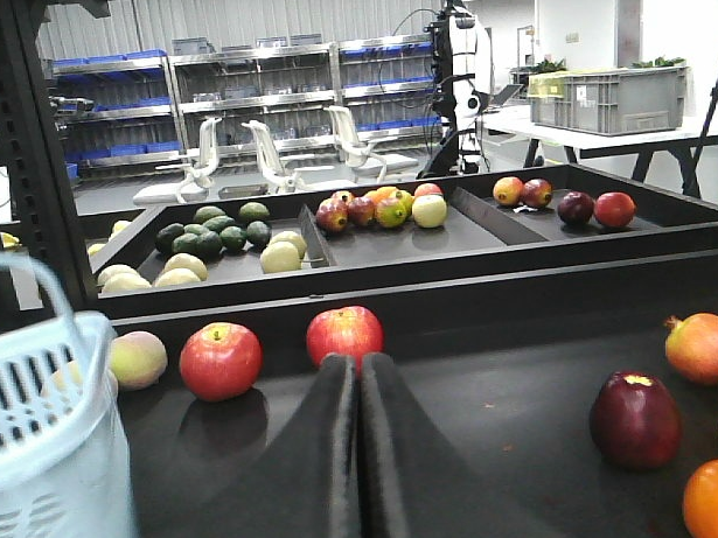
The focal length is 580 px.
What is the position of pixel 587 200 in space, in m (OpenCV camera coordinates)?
(0.503, -0.152, 1.277)

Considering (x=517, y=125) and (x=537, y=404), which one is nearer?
(x=537, y=404)

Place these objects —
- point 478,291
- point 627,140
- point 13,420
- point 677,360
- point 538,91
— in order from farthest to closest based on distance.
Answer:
point 538,91 → point 627,140 → point 478,291 → point 677,360 → point 13,420

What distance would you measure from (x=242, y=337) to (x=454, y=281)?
32.1cm

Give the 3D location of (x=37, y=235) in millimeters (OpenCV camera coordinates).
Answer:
(-440, -47, 796)

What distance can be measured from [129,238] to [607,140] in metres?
1.71

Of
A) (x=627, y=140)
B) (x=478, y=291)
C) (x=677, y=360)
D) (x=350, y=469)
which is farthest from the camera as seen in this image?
(x=627, y=140)

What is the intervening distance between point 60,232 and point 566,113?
2178 millimetres

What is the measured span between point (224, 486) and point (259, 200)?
114.4cm

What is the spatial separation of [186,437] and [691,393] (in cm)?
56.2

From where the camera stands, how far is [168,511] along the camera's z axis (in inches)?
21.40

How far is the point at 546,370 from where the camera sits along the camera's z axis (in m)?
0.72

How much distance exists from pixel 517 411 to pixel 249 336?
0.33 meters

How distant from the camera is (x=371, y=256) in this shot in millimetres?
1225

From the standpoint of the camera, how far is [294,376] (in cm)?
77.3

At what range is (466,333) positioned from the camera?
84.2cm

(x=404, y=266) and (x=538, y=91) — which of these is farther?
(x=538, y=91)

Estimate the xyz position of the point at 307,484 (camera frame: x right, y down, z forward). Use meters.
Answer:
(-0.006, 0.027, 0.072)

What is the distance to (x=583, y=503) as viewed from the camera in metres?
0.50

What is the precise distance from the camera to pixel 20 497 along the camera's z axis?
13.59 inches

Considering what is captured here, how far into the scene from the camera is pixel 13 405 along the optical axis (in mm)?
552

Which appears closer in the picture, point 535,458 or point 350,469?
point 350,469

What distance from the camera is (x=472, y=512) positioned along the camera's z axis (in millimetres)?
66
